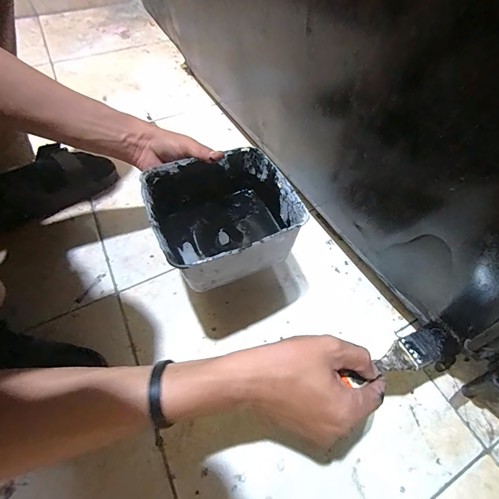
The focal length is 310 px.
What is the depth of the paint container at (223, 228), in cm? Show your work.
Endpoints: (158, 243), (297, 194)
True span ≈ 18.2 cm
Span in the image = √((297 - 158)² + (243 - 194)²) = 147 px
Depth = focal length · true span / span in the image = 310 · 18.2 / 147 = 38.4 cm
